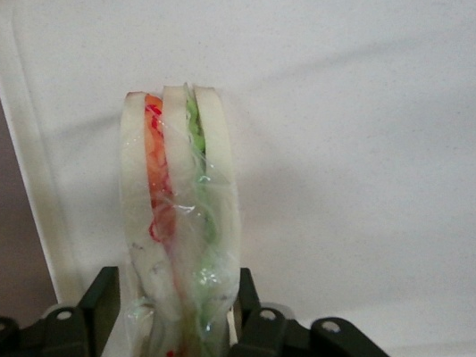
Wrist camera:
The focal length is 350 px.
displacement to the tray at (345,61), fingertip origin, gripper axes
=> 8.3 centimetres right, then 10.5 centimetres up, then 2.5 centimetres forward
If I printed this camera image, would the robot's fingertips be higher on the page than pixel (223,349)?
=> yes
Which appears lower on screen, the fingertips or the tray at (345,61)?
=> the fingertips
